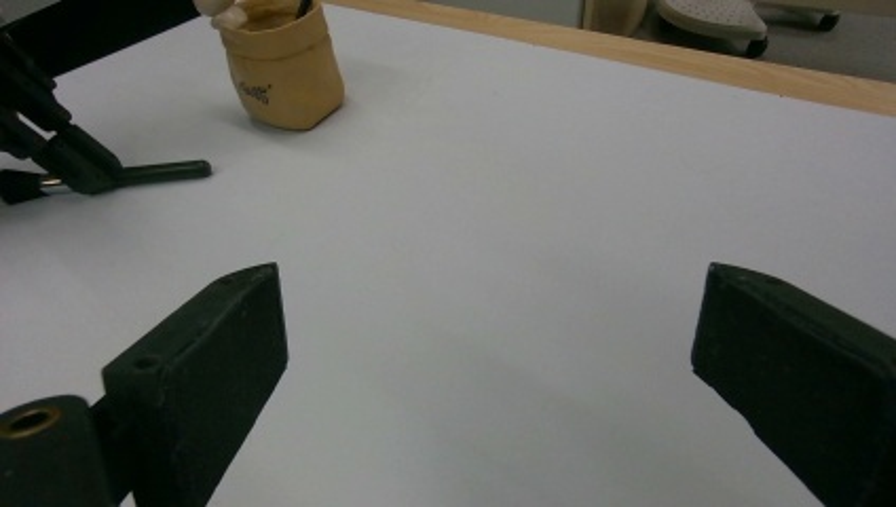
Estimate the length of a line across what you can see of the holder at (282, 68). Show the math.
True size ≈ 7.7 cm
Edge pixels: (230, 75), (332, 46)
Size in pixels = √((332 - 230)² + (75 - 46)²) = 106 px
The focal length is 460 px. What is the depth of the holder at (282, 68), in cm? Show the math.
Distance = focal length · true size / size in pixels = 460 · 7.7 / 106 = 33.4 cm
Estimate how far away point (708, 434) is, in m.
0.177
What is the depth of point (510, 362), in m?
0.205
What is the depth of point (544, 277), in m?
0.237
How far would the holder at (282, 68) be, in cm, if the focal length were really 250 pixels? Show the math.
Distance = focal length · true size / size in pixels = 250 · 7.7 / 106 = 18.2 cm
